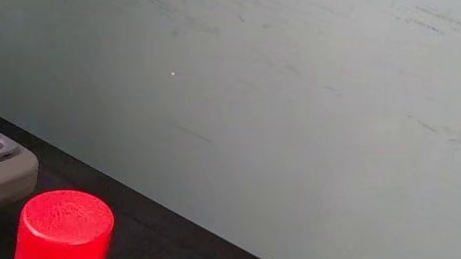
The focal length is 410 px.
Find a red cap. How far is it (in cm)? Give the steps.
Location: (65, 225)
Edges: (18, 233), (106, 252)
Apparent span = √((106 − 18)² + (252 − 233)²) = 90 px
Actual span ≈ 2.7 cm
Depth = focal length × actual span ÷ apparent span = 410 × 2.7 ÷ 90 = 12.3 cm
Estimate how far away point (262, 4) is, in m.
0.627
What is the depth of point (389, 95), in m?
0.608
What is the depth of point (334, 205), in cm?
69.3
